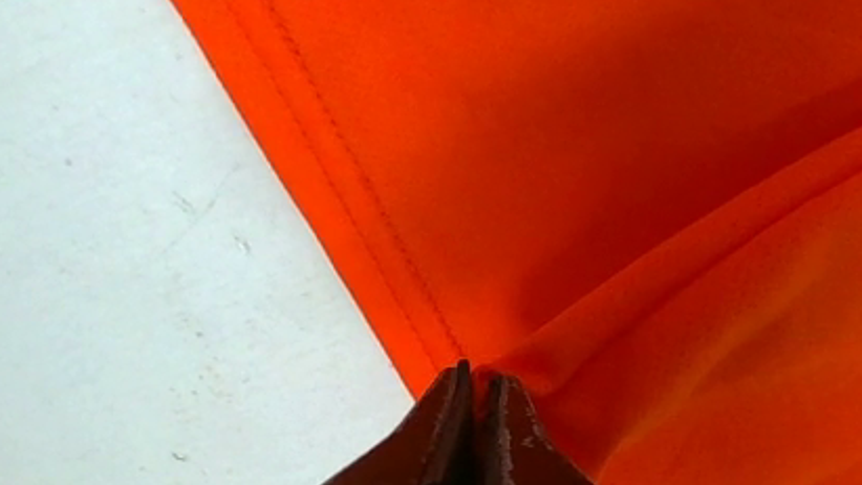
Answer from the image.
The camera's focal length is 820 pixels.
The sideways correction needed to align the end effector with the orange t-shirt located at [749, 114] is 5.1 cm right.
The forward offset of the orange t-shirt from the gripper's fingertips along the tool axis is 4.8 cm.
